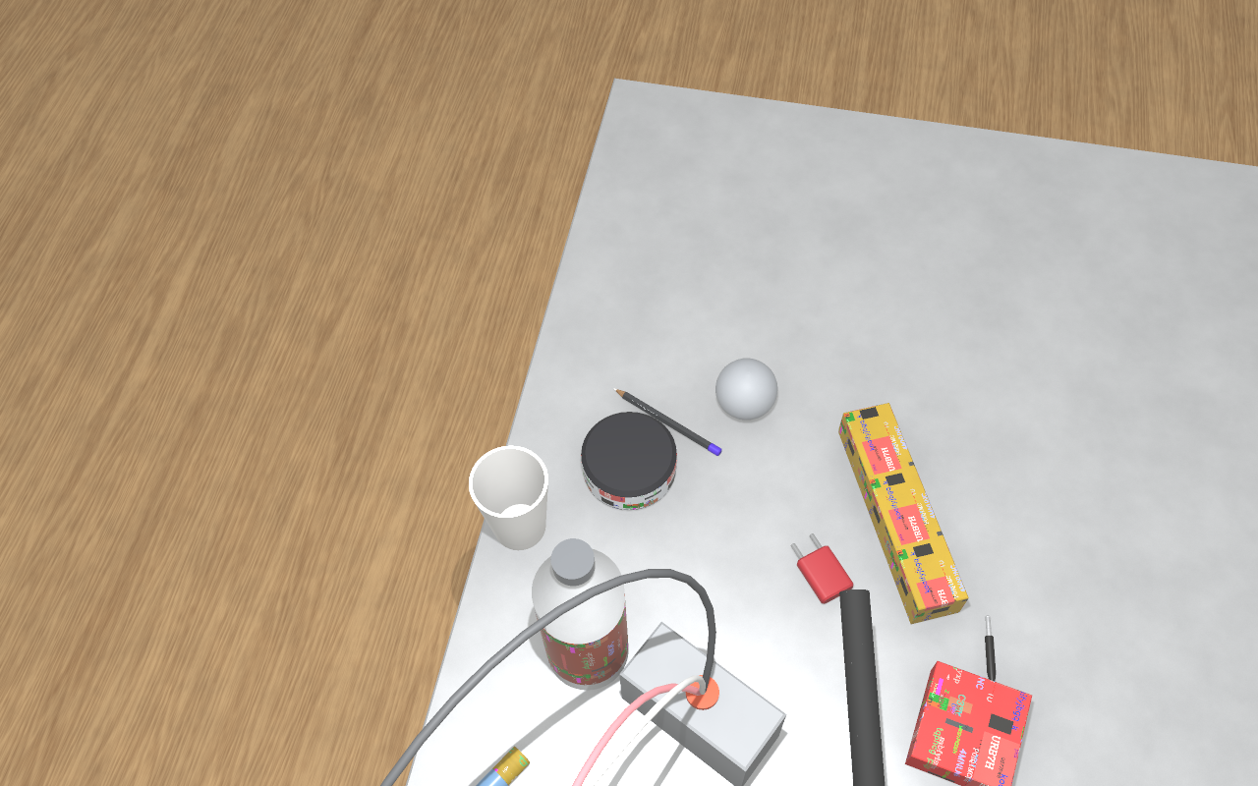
Edge to edge, how wide is the ball? Reply in plain English.
=> Close to 55 mm.
Tell me if the can would slide into a 100 mm opening without touching the sides. Yes or no?
=> yes
Estimate the true distance between the ball @ column 746, row 389 and the plug @ column 990, row 650. Reply in plain English.
=> roughly 300 mm
